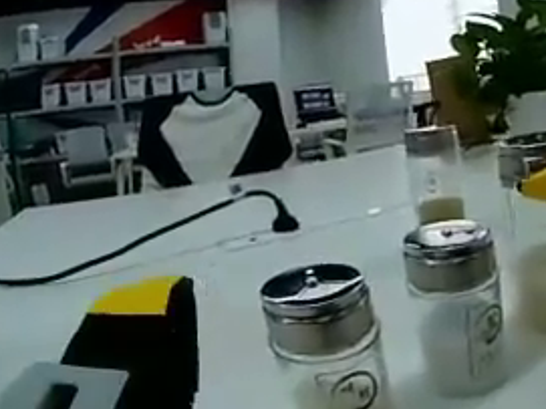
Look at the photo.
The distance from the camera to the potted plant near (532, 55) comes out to 74.6 cm.
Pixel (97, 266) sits 52.0 cm from the camera.
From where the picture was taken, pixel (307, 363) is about 15.7 cm away.
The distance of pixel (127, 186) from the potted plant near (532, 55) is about 315.3 cm.
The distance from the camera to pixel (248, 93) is 125.9 cm.
